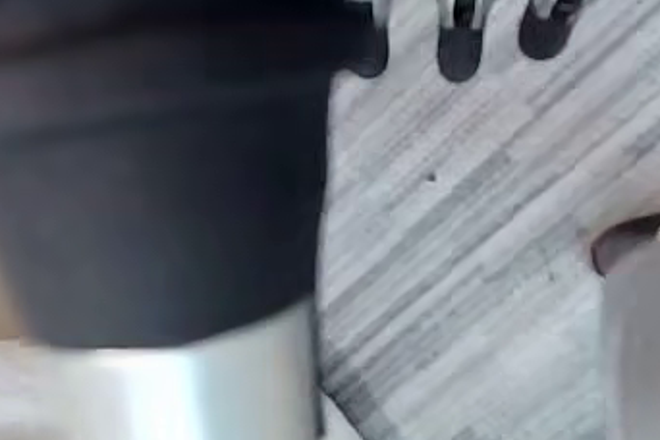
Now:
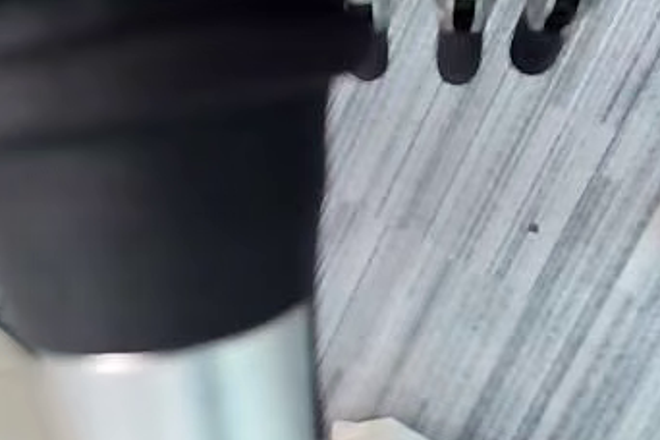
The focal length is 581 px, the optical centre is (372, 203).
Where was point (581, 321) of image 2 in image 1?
[436, 271]
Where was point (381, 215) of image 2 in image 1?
hidden
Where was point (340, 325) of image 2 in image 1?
hidden
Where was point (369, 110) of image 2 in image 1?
hidden
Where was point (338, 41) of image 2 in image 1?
on the gripper
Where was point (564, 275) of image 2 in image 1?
[438, 227]
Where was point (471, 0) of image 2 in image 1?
on the gripper
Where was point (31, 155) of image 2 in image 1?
on the gripper
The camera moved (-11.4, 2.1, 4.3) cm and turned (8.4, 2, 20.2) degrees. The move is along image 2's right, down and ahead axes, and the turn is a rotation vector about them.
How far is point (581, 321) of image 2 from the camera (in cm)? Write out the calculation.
Match in image 1: (436, 271)
Lens distortion: small
Corrected for the turn = (436, 271) rotated by (-8.4, -2, -20.2) degrees = (452, 334)
Parallax in x = 452 - 581 = -129 px
Pixels from centre = 452 - 372 = 80 px
Depth = (focal length * move right - pixels from centre * move ahead) / parallax = (581 * (-11.4) - 80 * 4.3) / (-129) = (-6623.4 - 344) / (-129) = -6967.4 / (-129) = 54.0 cm
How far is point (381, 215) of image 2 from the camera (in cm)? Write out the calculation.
Match in image 1: hidden, so can't triangulate
Estimated depth: about 62.9 cm
